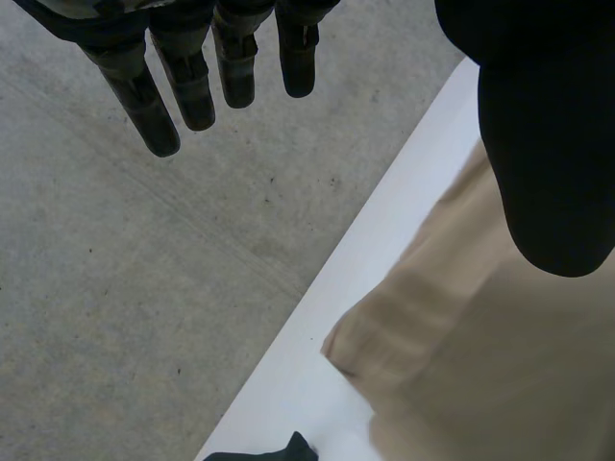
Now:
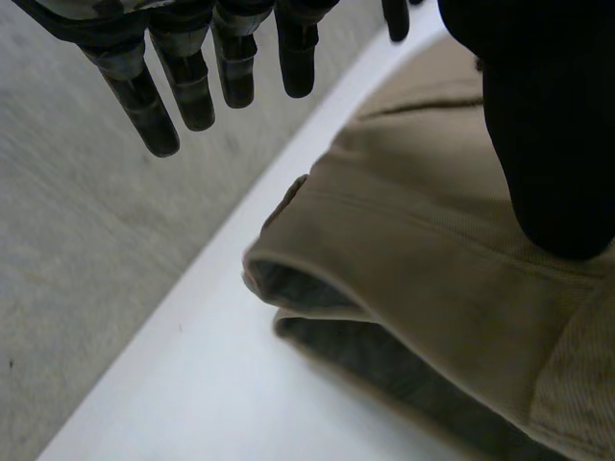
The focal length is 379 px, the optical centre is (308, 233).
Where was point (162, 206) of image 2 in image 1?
[283, 239]
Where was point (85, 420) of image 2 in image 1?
[237, 418]
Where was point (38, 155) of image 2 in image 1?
[191, 205]
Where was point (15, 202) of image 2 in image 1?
[177, 242]
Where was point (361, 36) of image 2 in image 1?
[442, 70]
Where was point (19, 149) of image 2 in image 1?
[179, 202]
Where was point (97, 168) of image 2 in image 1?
[232, 211]
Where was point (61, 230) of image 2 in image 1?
[208, 263]
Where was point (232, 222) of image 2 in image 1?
[341, 248]
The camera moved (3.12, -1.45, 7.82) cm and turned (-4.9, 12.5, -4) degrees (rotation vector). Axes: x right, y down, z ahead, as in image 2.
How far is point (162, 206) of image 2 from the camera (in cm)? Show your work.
In image 1: (283, 239)
Lens distortion: small
With the camera's turn undone = (283, 239) rotated by (4.9, -12.5, 4) degrees = (198, 201)
Shift in x = 198 - 162 = 36 px
Pixels from centre = 198 - 308 = -110 px
Depth = (focal length * move right - pixels from centre * move ahead) / shift = (379 * 3.12 - (-110) * 7.82) / 36 = (1182.48 - (-860.2)) / 36 = 2042.68 / 36 = 56.7 cm
